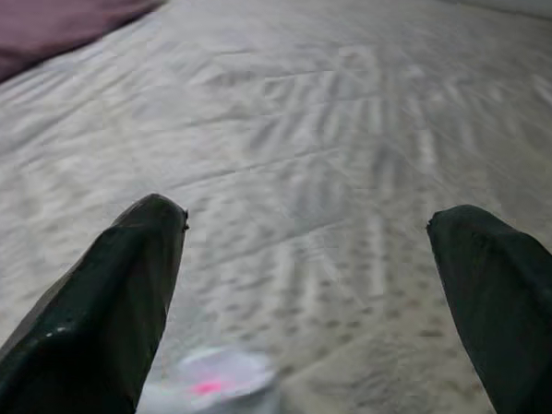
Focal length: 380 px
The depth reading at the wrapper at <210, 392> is 22.9 cm.
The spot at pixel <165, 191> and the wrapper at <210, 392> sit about 19.2 cm from each other.
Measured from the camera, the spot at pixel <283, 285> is 29.6 cm away.
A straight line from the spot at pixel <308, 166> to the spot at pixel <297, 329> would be 19.9 cm long.
